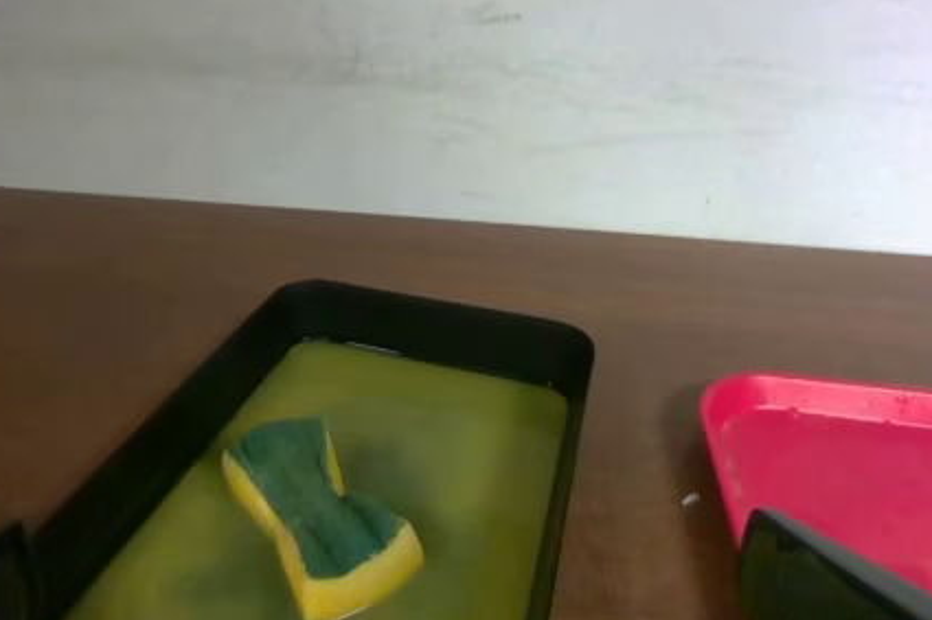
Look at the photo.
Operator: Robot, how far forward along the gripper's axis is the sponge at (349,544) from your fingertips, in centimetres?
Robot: About 13.9 cm
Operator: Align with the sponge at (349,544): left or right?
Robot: Left
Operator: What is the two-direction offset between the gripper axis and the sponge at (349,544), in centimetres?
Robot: Left 1.6 cm, then down 13.7 cm
